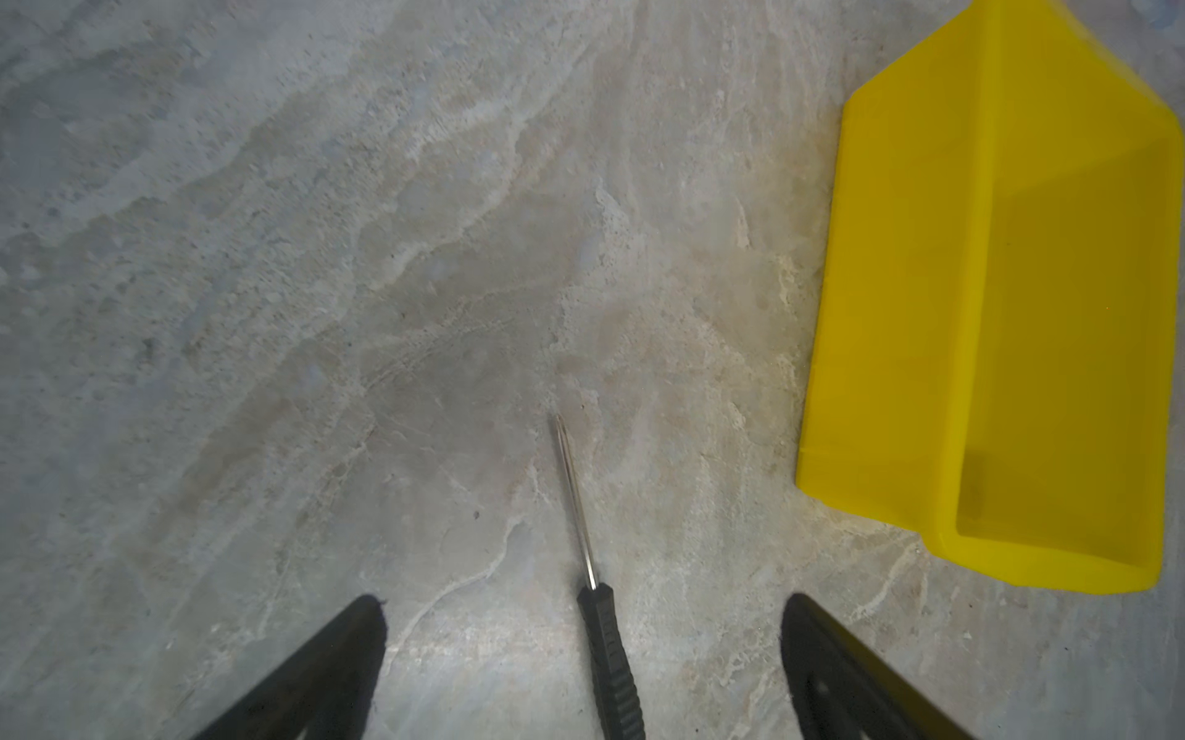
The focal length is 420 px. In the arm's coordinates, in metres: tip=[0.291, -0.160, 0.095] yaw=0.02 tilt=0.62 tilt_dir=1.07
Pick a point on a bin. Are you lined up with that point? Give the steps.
Bin: at (985, 417)
Going straight down, the gripper lands at: (512, 518)
Gap right in the image: about 0.319 m
Gap up in the image: about 0.034 m
Image right, in the arm's axes = (cos(yaw), sin(yaw)) = (cos(0.02), sin(0.02)) = (1.000, 0.020)
Image up, in the arm's axes = (-sin(yaw), cos(yaw)) = (-0.020, 1.000)
Move = gap right * image right + gap up * image up = 0.319 * (1.000, 0.020) + 0.034 * (-0.020, 1.000) = (0.318, 0.040) m
New position = tip + move = (0.291, -0.160) + (0.318, 0.040) = (0.609, -0.120) m
Length of the move = sqrt(0.318^2 + 0.040^2) = 0.321 m
Lined up (within 0.02 m)? 0.321 >= 0.02, so no
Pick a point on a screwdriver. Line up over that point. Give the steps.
Screwdriver: at (619, 707)
Going straight down, the gripper lands at: (512, 518)
Gap right in the image: about 0.043 m
Gap up in the image: about -0.075 m
Image right, in the arm's axes = (cos(yaw), sin(yaw)) = (cos(0.02), sin(0.02)) = (1.000, 0.020)
Image up, in the arm's axes = (-sin(yaw), cos(yaw)) = (-0.020, 1.000)
Move = gap right * image right + gap up * image up = 0.043 * (1.000, 0.020) + (-0.075) * (-0.020, 1.000) = (0.044, -0.074) m
New position = tip + move = (0.291, -0.160) + (0.044, -0.074) = (0.335, -0.234) m
Length of the move = sqrt(0.044^2 + (-0.074)^2) = 0.086 m
Lined up already (within 0.02 m)? 0.086 >= 0.02, so no
